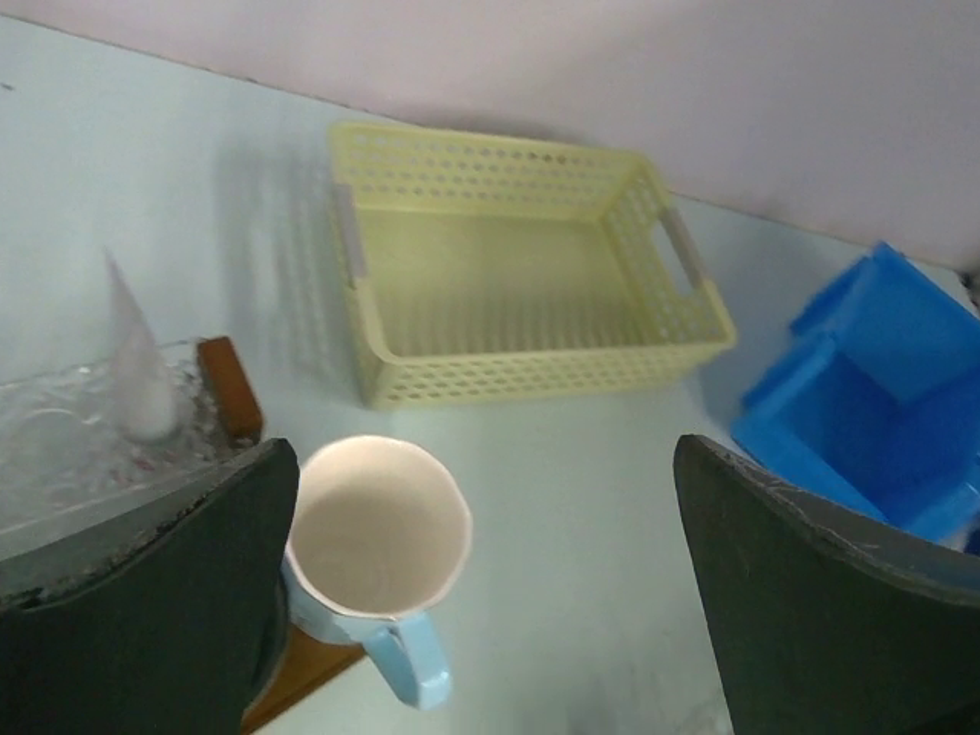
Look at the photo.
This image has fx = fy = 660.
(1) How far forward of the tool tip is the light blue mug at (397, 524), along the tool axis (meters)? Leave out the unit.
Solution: 0.068
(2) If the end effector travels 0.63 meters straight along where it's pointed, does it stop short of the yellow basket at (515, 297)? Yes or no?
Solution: no
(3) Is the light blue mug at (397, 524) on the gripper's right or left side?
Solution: left
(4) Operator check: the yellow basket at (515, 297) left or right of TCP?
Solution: right
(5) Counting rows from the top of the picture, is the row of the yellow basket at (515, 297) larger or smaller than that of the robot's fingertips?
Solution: smaller
